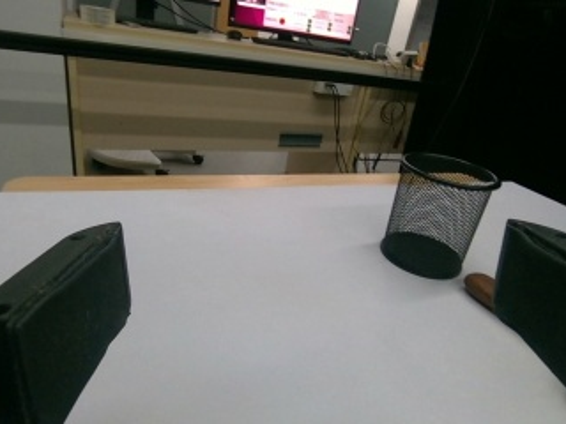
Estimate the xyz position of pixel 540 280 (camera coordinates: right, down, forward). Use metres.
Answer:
(0.053, 0.014, 0.081)

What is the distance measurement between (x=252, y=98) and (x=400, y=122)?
2.560 feet

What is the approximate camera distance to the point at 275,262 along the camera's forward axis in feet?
1.140

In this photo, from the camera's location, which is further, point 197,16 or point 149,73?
point 197,16

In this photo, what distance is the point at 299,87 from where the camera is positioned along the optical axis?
1.568m

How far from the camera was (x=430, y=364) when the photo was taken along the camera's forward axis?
0.263 metres

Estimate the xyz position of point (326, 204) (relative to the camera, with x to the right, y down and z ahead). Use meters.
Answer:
(0.055, -0.010, 0.490)

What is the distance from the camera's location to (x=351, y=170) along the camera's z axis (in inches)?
73.40

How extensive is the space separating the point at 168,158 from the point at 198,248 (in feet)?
6.419

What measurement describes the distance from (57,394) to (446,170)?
0.391 metres

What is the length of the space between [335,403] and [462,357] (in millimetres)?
111

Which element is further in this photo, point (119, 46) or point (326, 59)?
point (326, 59)

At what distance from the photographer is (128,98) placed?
4.358ft

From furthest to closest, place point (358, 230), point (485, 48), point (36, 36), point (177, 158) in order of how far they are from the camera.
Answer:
1. point (177, 158)
2. point (485, 48)
3. point (36, 36)
4. point (358, 230)

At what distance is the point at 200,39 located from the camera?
1.327 metres

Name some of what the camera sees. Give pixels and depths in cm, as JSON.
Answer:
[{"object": "cup", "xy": [435, 214], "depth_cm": 34.4}]

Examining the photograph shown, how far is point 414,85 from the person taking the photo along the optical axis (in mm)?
1460

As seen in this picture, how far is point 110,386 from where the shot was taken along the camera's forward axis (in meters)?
0.205
